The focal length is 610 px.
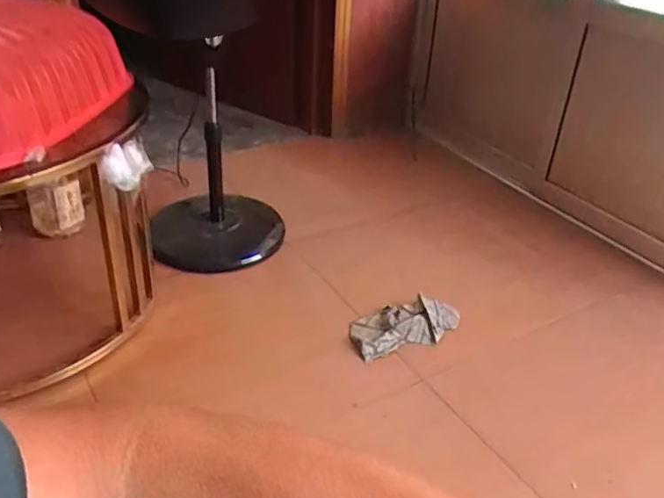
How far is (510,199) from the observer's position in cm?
195.6

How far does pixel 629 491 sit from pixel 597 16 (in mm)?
1200

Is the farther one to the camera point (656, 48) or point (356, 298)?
point (356, 298)

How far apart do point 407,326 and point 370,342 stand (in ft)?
0.304

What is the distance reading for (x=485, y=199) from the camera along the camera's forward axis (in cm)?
198.4

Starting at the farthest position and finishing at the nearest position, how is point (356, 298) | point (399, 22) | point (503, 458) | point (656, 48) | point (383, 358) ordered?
point (399, 22), point (356, 298), point (656, 48), point (383, 358), point (503, 458)

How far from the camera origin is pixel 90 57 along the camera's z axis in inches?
40.41

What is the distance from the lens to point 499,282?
1778 millimetres

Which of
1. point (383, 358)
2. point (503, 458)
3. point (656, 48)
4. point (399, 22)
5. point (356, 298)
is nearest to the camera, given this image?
point (503, 458)

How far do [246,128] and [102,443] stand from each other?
6.616 feet

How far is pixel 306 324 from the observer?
1.359 meters

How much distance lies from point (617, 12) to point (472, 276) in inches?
31.19

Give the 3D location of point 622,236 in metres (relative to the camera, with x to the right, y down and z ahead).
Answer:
(0.823, -0.035, 1.730)

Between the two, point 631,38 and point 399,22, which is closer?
point 631,38

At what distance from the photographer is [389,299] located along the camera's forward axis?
1789 mm

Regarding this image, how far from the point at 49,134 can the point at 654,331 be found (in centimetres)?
135.3

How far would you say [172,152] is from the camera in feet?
6.994

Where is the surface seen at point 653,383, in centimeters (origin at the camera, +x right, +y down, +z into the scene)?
(66.7, 27.9, 127.1)

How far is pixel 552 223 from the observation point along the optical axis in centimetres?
186.5

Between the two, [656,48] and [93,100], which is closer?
[93,100]

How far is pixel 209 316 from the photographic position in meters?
1.339

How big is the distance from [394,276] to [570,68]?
79.0 cm

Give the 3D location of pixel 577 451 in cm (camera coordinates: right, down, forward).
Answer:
(45.9, 38.0, 114.4)
